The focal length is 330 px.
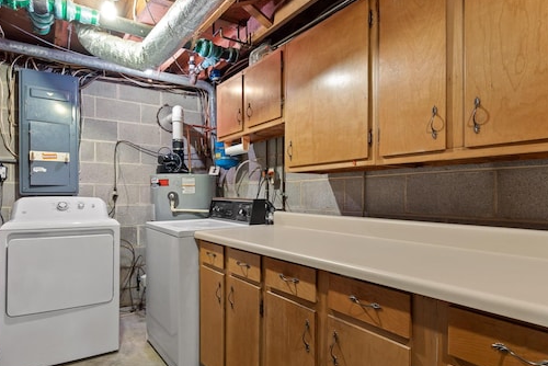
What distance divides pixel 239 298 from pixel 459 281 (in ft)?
3.57

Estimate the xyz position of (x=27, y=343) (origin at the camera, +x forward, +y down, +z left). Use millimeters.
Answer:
(2097, 1064, 1628)

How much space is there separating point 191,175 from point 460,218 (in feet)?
7.21

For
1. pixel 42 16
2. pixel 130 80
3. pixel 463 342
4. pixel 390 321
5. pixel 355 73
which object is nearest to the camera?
pixel 463 342

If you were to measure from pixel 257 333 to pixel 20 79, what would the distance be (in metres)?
2.73

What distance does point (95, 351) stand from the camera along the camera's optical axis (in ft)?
7.54

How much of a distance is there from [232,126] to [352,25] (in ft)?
4.06

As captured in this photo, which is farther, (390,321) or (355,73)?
(355,73)

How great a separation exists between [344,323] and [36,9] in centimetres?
237

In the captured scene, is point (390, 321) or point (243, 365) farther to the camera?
point (243, 365)

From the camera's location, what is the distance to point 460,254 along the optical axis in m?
1.26

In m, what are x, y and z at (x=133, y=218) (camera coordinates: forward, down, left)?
(3.19, 0.35, 1.39)

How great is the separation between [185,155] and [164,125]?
37 cm

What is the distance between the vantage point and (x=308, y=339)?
1.27 m

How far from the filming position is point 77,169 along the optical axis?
9.28ft

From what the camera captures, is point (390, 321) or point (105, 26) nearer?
point (390, 321)

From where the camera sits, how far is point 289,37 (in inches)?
93.8

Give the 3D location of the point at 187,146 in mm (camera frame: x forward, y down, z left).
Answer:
(3374, -374, 890)

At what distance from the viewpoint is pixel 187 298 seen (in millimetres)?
2016

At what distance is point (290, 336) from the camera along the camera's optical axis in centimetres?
135

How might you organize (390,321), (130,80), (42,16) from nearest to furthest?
(390,321)
(42,16)
(130,80)

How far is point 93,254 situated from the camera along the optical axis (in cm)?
233

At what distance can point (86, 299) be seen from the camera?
7.52 ft
